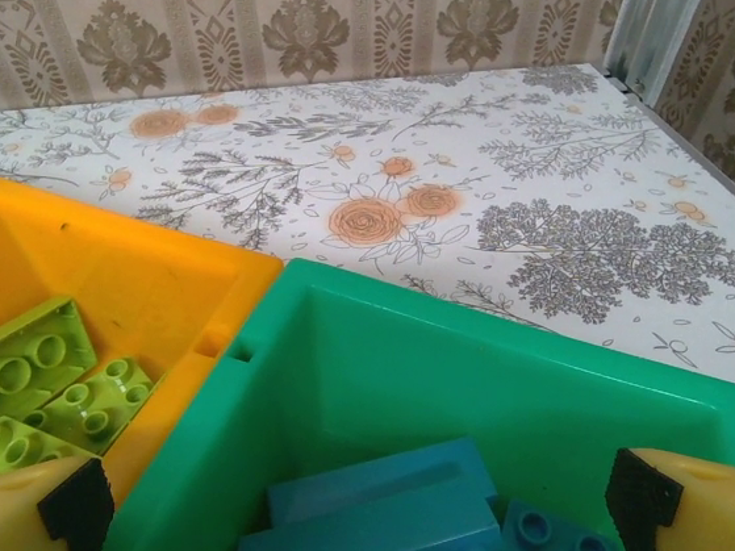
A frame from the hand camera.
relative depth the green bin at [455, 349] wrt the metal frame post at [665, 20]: -26.9 centimetres
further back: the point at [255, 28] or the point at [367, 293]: The point at [255, 28]
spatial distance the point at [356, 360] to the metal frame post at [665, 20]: 40.8 centimetres
